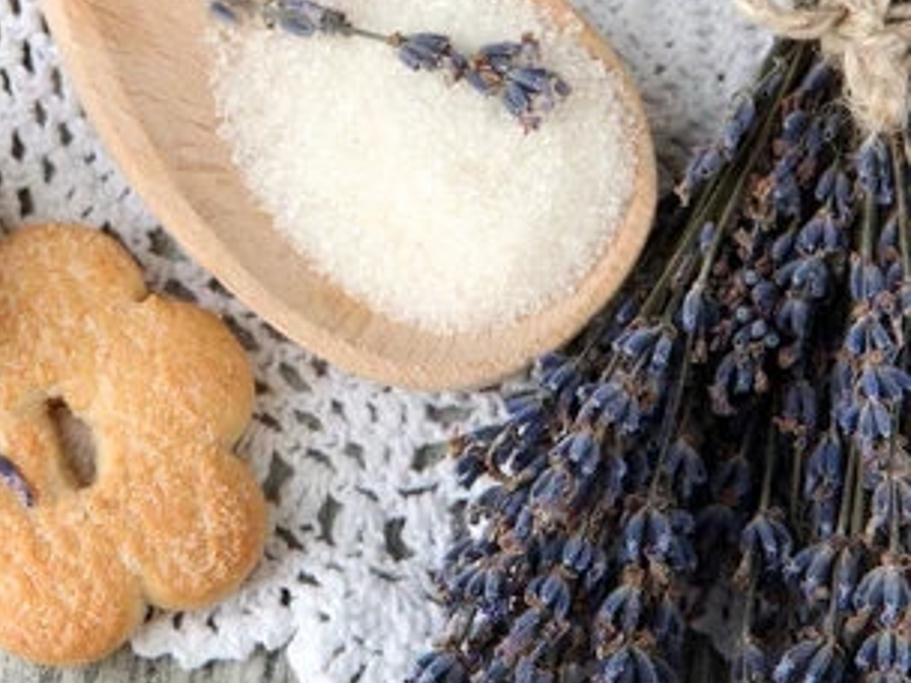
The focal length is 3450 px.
How far away from the viewer does the flower-shaped cookie located at (34,471) sit? In inches, please.
16.6

